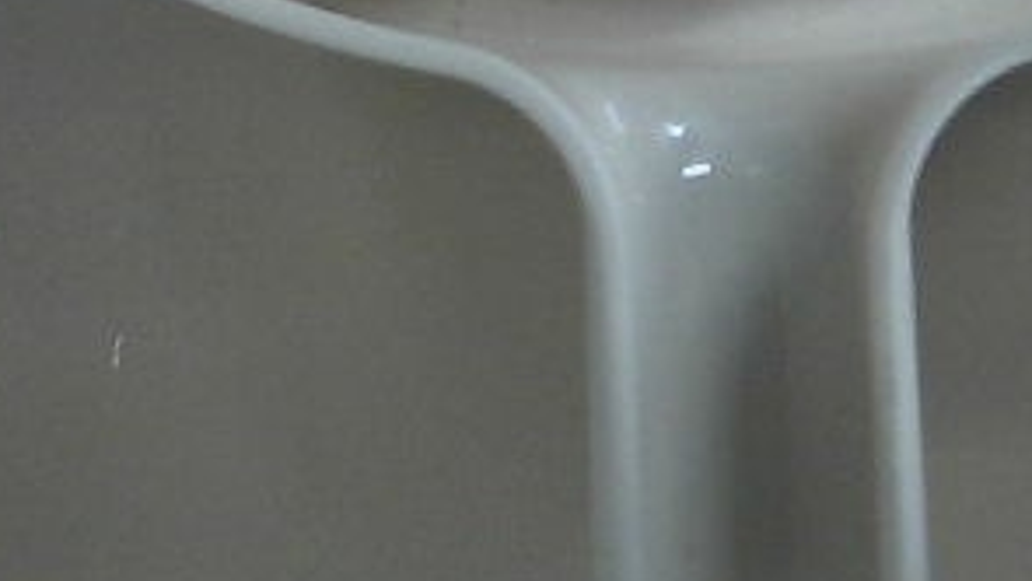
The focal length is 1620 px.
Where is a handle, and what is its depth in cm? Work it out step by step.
Location: (757, 491)
Edge pixels: (596, 532), (925, 532)
Apparent span = 925 - 596 = 329 px
Real span ~ 2.9 cm
Depth = focal length * real span / apparent span = 1620 * 2.9 / 329 = 14.3 cm
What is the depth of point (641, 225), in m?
0.151
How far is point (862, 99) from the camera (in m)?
0.151
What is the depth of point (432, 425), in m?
0.260
